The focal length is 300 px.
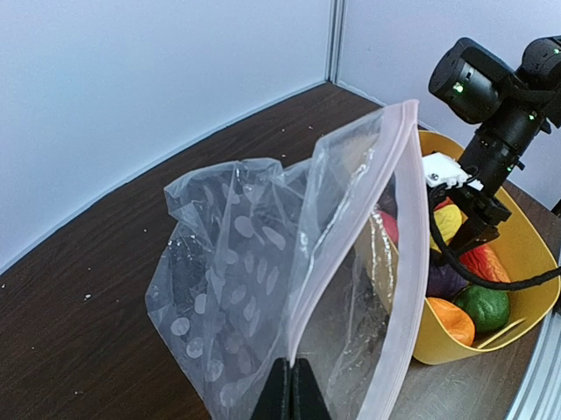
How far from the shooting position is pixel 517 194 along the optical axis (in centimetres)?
50.4

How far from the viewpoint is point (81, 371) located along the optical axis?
0.934ft

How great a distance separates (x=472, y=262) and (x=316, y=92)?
561mm

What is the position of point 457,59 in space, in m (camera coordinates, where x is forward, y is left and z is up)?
(0.211, -0.154, 0.145)

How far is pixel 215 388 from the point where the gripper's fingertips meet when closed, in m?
0.236

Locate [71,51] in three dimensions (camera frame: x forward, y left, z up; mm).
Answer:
(315, 329, 256)

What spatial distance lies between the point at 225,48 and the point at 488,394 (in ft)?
2.392

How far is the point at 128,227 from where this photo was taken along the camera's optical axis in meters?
0.434

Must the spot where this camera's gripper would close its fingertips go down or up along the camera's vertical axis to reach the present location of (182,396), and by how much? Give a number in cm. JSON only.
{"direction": "down", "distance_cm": 15.2}

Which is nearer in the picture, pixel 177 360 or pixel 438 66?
pixel 438 66

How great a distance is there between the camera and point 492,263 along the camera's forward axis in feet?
1.104

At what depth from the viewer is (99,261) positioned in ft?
1.286

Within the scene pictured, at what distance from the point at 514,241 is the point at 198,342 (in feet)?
1.393

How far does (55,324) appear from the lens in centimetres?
32.1

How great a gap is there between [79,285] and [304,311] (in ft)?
1.406

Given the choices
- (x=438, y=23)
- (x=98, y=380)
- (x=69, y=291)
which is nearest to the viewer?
(x=98, y=380)

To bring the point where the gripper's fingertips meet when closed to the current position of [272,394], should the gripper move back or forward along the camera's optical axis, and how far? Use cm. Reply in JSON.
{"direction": "back", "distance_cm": 2.3}

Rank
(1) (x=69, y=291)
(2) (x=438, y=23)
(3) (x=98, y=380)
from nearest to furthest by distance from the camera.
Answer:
(3) (x=98, y=380), (1) (x=69, y=291), (2) (x=438, y=23)

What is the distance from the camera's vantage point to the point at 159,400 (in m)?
0.277

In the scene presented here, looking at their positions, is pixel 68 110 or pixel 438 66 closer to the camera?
pixel 438 66

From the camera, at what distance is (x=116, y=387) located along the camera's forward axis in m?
0.280

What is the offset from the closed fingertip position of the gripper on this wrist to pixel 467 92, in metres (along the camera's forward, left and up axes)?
(0.124, -0.162, 0.168)

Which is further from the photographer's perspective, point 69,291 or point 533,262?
point 69,291

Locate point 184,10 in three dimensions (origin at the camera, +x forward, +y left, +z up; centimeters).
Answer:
(40.9, 18.2, 36.7)

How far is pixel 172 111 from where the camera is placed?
0.520 metres

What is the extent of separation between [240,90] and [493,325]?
25.11 inches

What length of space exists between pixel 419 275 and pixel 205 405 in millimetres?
299
